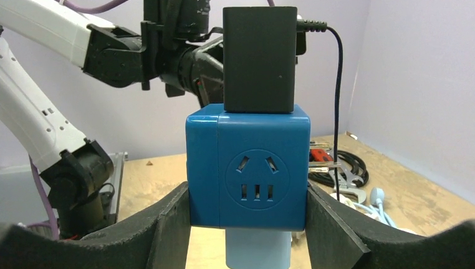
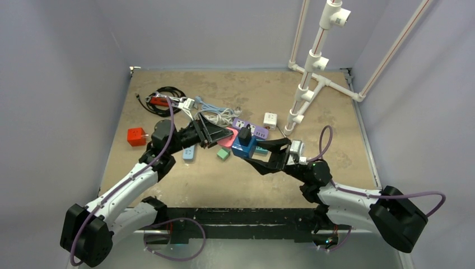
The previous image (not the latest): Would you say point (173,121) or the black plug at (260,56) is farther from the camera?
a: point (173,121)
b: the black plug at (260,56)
a
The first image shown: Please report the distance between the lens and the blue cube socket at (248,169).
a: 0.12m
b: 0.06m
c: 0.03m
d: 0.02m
a
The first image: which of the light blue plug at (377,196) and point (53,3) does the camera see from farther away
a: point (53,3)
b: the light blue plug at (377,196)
b
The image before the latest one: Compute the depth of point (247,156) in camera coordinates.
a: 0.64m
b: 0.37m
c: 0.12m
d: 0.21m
c
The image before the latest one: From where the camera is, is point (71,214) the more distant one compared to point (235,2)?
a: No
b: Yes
a
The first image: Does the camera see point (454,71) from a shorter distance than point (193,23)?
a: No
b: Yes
a
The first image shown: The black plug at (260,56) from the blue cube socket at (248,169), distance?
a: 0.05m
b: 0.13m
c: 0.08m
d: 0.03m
a
